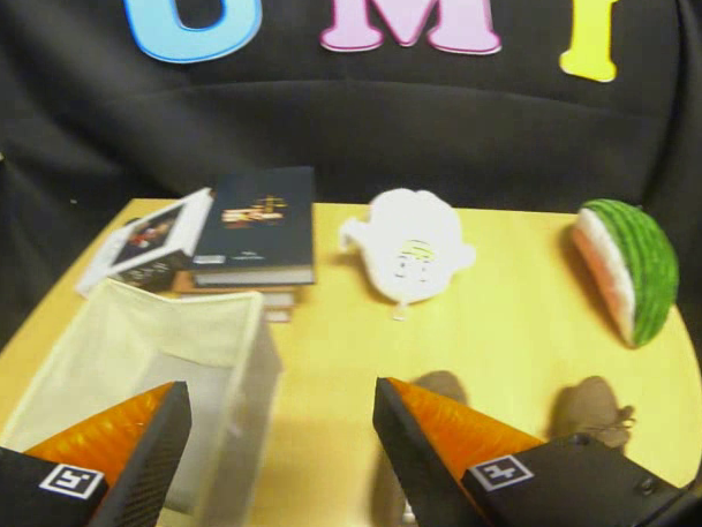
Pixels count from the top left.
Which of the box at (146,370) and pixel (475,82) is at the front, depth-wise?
box at (146,370)
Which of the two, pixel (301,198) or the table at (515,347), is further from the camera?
pixel (301,198)
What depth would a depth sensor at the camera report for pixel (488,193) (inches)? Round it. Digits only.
34
